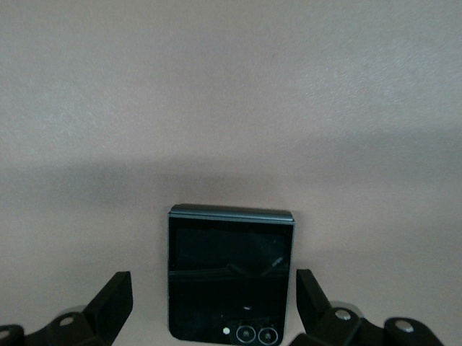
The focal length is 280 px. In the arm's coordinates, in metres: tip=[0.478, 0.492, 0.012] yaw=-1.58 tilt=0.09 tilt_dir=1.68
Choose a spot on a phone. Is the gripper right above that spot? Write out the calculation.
Phone: pixel (231, 274)
Going straight down, the gripper lands at: (214, 275)
Offset right in the image: about 0.010 m
Offset up in the image: about 0.001 m
Image right, in the arm's axes = (cos(yaw), sin(yaw)) = (cos(-1.58), sin(-1.58)) = (-0.009, -1.000)
Image up, in the arm's axes = (-sin(yaw), cos(yaw)) = (1.000, -0.009)
Move = offset right * image right + offset up * image up = 0.010 * (-0.009, -1.000) + 0.001 * (1.000, -0.009) = (0.001, -0.010) m
Goal = tip + move = (0.478, 0.492) + (0.001, -0.010) = (0.479, 0.482) m
Distance to move = sqrt(0.001^2 + (-0.010)^2) = 0.010 m
Lined up (within 0.02 m)? 0.010 < 0.02, so yes
